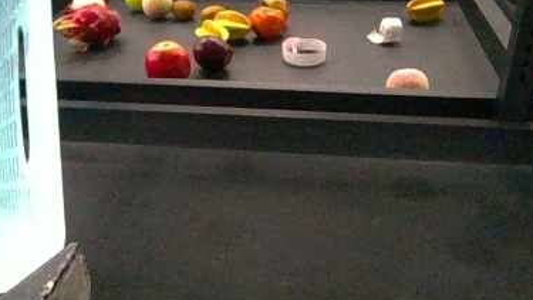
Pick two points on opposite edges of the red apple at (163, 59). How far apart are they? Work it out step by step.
True span ≈ 8.8 cm
Edge pixels: (145, 59), (189, 59)
Apparent span = 189 − 145 = 44 px
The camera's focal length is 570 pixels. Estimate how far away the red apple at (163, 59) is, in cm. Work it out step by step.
Depth = focal length × true span / apparent span = 570 × 8.8 / 44 = 114.0 cm
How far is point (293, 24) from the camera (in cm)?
147.2
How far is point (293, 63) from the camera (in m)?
1.241
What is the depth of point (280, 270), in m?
0.709
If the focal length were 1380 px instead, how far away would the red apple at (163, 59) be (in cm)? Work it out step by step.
Depth = focal length × true span / apparent span = 1380 × 8.8 / 44 = 276.0 cm
